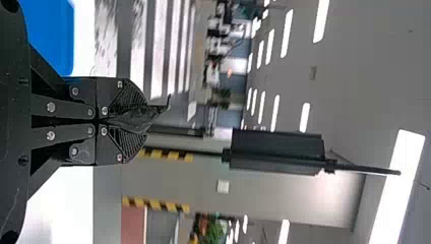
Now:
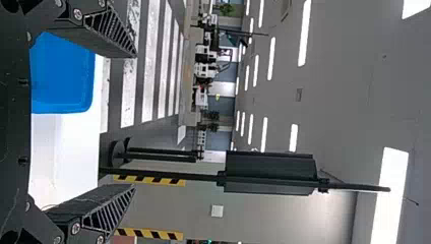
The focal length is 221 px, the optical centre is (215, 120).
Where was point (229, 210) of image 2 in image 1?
[234, 186]
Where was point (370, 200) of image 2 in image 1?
[378, 183]
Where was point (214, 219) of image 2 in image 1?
[220, 194]
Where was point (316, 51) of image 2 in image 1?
[335, 25]
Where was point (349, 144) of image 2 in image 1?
[362, 126]
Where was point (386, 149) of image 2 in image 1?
[401, 133]
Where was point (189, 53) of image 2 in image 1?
[201, 27]
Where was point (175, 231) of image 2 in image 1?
[181, 203]
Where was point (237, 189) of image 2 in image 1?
[242, 166]
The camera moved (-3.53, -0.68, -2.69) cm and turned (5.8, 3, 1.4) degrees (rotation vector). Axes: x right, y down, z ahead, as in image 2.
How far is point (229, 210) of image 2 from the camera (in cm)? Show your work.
In image 1: (234, 186)
Lens distortion: small
Without the rotation = (234, 186) rotated by (-5.8, -3, -1.4) degrees = (225, 211)
Disparity in x = 225 - 229 = -4 px, too small to triangulate
Estimated depth ~ 229.2 cm
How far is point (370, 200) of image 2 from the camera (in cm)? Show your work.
In image 1: (378, 183)
Lens distortion: small
Without the rotation = (378, 183) rotated by (-5.8, -3, -1.4) degrees = (367, 201)
Disparity in x = 367 - 370 = -3 px, too small to triangulate
Estimated depth ~ 215.4 cm
